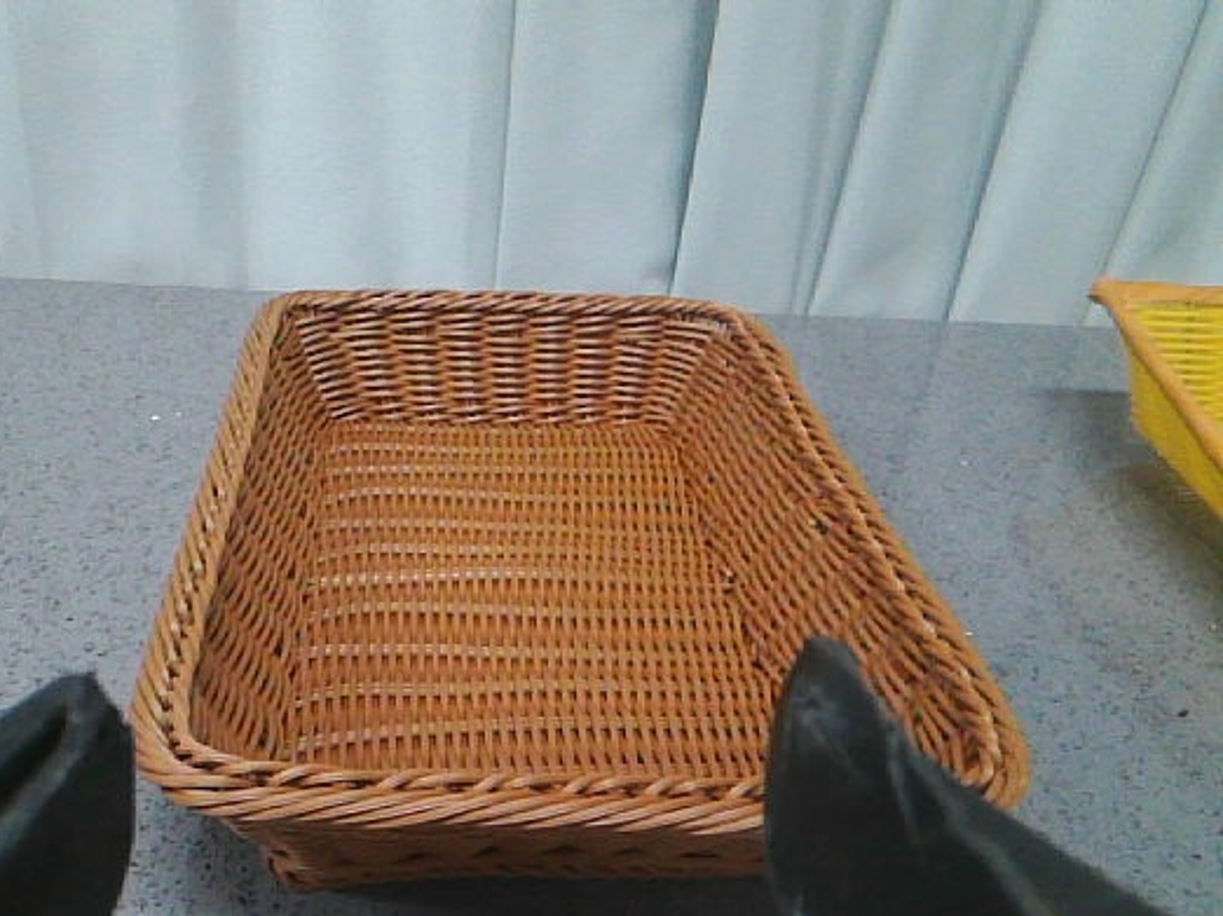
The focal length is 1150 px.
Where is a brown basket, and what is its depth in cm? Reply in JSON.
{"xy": [516, 544], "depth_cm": 48.3}
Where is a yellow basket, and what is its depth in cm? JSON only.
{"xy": [1167, 322], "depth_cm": 60.6}
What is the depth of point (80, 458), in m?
0.540
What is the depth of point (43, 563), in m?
0.467
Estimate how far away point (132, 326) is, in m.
0.671
